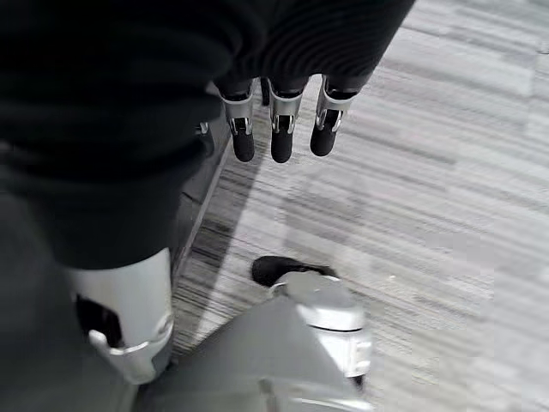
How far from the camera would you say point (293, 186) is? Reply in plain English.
The camera is separated from point (293, 186) by 60.5 centimeters.
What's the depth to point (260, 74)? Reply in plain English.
Point (260, 74) has a depth from the camera of 9.2 centimeters.
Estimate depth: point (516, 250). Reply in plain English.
The distance between the lens and point (516, 250) is 54.8 centimeters.
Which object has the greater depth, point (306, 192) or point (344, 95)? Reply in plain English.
Of point (306, 192) and point (344, 95), the one farther from the camera is point (306, 192).
